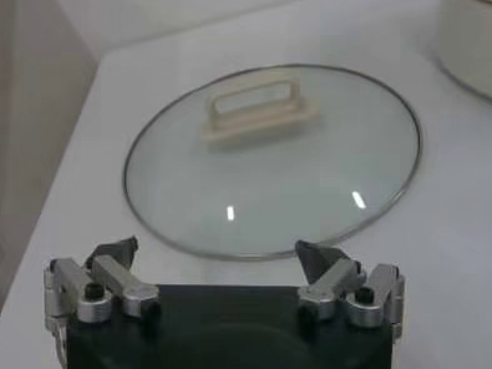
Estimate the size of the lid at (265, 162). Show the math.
True span: about 27.3 cm
Endpoints: (124, 176), (420, 147)
Span in the image = sqrt((420 - 124)^2 + (176 - 147)^2) = 297 px
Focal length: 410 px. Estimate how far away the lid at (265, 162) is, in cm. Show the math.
Depth = focal length * true span / span in the image = 410 * 27.3 / 297 = 37.7 cm
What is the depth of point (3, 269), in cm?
107.2
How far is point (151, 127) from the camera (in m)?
0.471
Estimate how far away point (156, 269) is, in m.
0.318
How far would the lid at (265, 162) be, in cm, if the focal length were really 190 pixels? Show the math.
Depth = focal length * true span / span in the image = 190 * 27.3 / 297 = 17.5 cm
